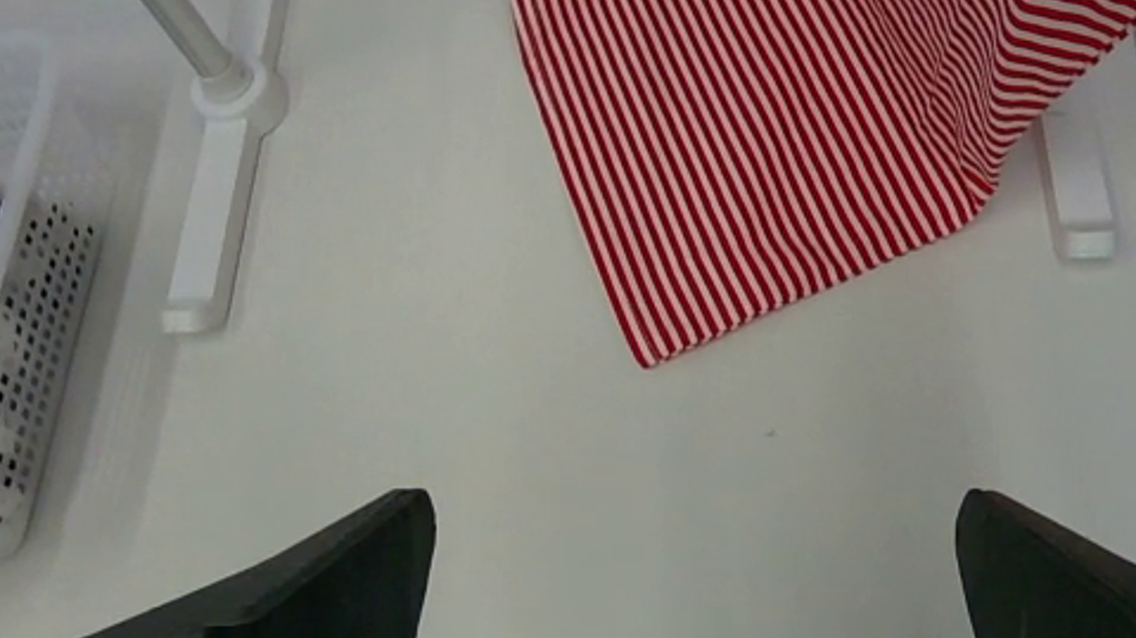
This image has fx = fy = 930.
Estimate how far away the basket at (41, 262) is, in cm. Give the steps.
True size ≈ 30.6 cm
Edge pixels: (22, 34), (22, 539)
Apparent size = 539 - 34 = 505 px
Distance from the camera = focal length × true size / apparent size = 930 × 30.6 / 505 = 56.4 cm
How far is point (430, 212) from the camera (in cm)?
60.0
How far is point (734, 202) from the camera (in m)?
0.562
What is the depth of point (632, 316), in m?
0.545
